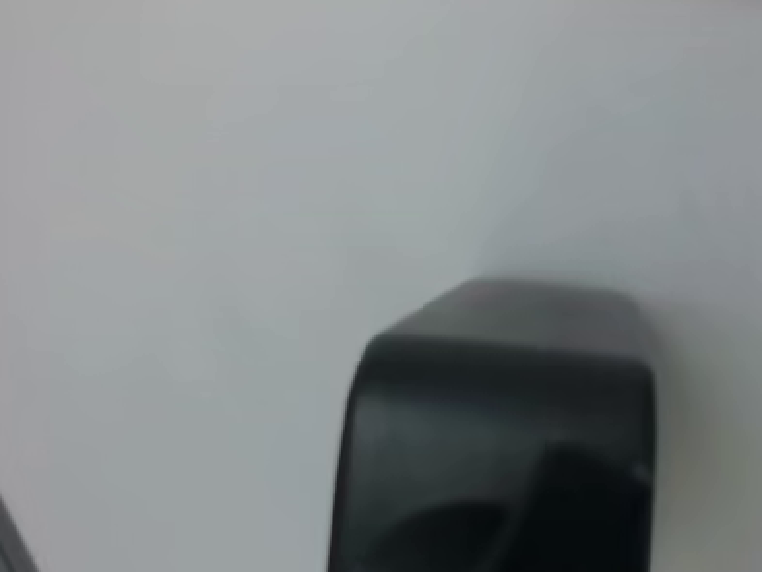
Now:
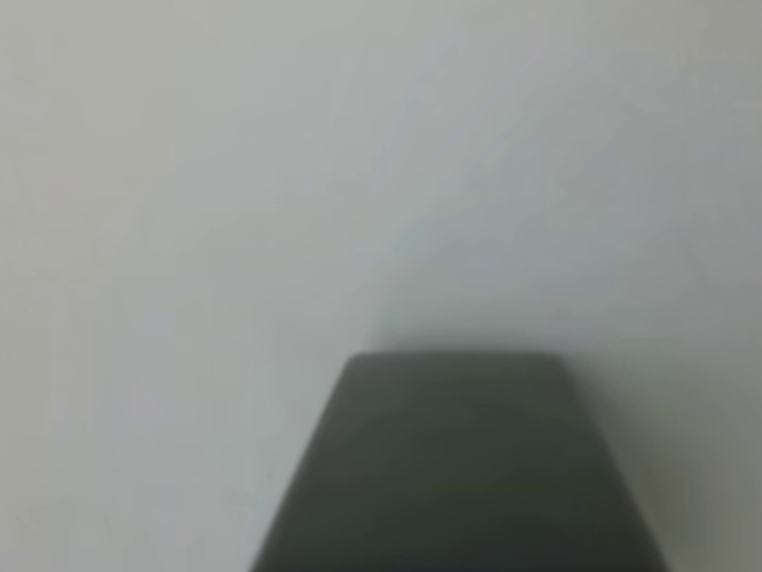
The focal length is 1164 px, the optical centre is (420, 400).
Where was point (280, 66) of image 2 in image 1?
[369, 61]
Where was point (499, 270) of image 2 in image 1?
[535, 226]
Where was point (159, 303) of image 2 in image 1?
[264, 246]
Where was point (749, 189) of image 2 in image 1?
[733, 166]
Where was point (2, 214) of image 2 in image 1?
[143, 172]
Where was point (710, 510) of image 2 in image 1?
[697, 424]
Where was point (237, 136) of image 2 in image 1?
[333, 115]
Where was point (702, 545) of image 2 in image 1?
[691, 452]
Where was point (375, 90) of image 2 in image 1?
[443, 81]
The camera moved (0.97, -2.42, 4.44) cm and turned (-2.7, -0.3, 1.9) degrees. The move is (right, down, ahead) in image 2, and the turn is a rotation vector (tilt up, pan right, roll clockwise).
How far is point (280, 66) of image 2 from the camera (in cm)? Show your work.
In image 1: (369, 61)
Lens distortion: small
With the camera's turn undone = (369, 61) rotated by (2.7, 0.3, -1.9) degrees = (362, 3)
Disparity in x = 362 - 280 = 82 px
Pixels from centre = 362 - 420 = -58 px
Depth = (focal length × move right - pixels from centre × move ahead) / disparity = (1164 × 0.97 - (-58) × 4.44) / 82 = (1129.08 - (-257.52)) / 82 = 1386.6 / 82 = 16.9 cm
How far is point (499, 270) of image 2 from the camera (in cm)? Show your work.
In image 1: (535, 226)
Lens distortion: small
With the camera's turn undone = (535, 226) rotated by (2.7, 0.3, -1.9) degrees = (535, 166)
Disparity in y = 166 - 270 = -104 px
Pixels from centre = 166 - 400 = -234 px
Depth = (focal length × move down - pixels from centre × move ahead) / disparity = (1164 × (-2.42) - (-234) × 4.44) / (-104) = (-2816.88 - (-1038.96)) / (-104) = -1777.92 / (-104) = 17.1 cm
